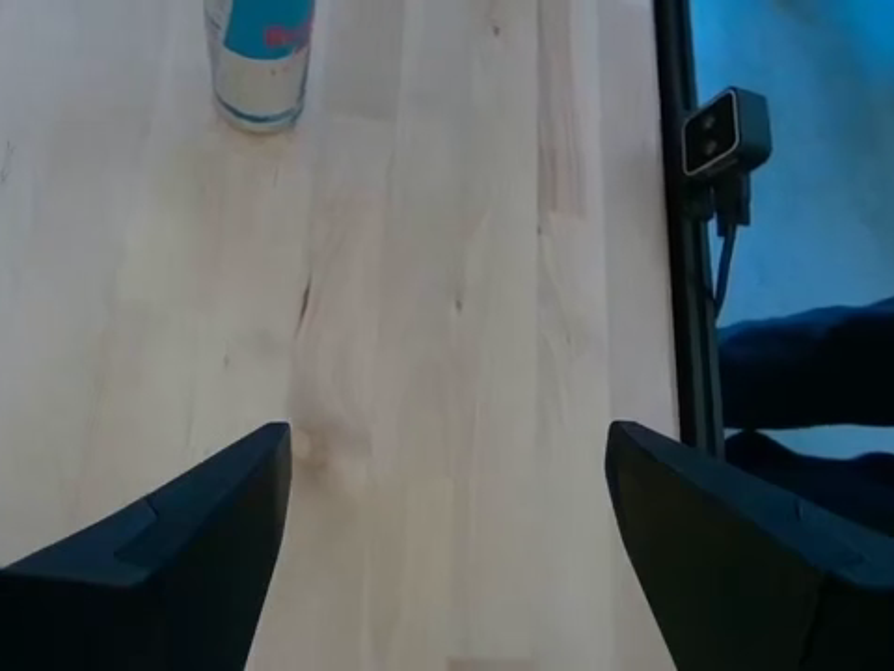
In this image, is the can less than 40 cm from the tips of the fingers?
Yes.
